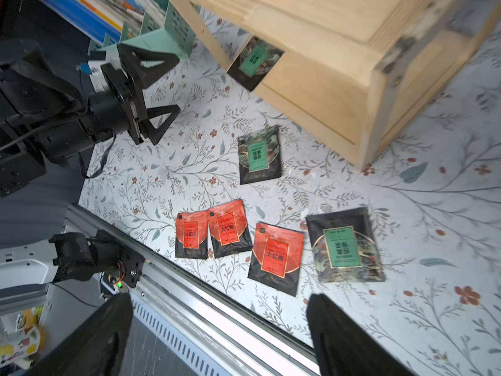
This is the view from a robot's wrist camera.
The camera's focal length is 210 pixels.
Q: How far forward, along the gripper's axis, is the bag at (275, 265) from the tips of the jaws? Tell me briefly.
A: About 186mm along the axis.
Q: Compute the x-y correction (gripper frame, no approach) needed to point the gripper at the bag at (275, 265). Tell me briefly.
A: You'd move 84mm right and 172mm down.
